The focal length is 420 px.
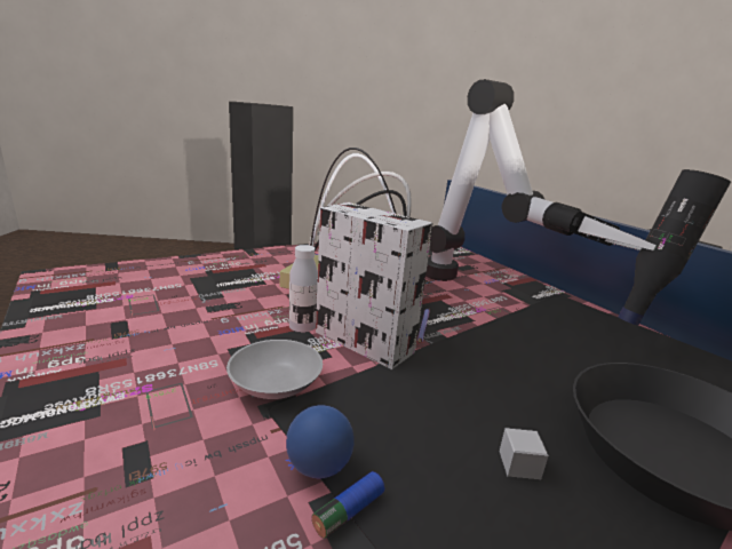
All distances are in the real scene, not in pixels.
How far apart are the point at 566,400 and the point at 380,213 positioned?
0.358 m

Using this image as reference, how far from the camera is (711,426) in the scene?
0.529 meters

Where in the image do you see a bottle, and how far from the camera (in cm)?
(303, 289), 65.2 cm

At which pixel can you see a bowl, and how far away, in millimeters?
[275, 368], 571 millimeters

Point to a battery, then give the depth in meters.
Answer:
[347,504], 0.366 meters

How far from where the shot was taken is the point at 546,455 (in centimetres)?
42.0

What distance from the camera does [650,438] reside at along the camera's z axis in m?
0.499

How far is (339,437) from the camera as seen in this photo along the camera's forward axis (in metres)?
0.391

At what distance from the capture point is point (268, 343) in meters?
0.584

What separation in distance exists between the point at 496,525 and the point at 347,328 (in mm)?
326

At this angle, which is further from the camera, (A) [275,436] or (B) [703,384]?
(B) [703,384]

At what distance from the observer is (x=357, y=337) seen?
2.045 feet

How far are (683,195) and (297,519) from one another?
641 mm

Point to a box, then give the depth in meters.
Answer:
(371, 280), 0.580 meters

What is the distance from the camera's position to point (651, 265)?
2.006ft

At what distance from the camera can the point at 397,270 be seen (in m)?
0.548

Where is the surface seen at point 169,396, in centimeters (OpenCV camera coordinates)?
(-23.8, 14.8, 51.0)

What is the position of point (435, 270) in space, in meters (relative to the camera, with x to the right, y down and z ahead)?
(0.153, -0.009, 0.930)

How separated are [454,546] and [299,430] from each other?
0.166 meters

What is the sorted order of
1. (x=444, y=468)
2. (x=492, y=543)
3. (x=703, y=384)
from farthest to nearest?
(x=703, y=384)
(x=444, y=468)
(x=492, y=543)
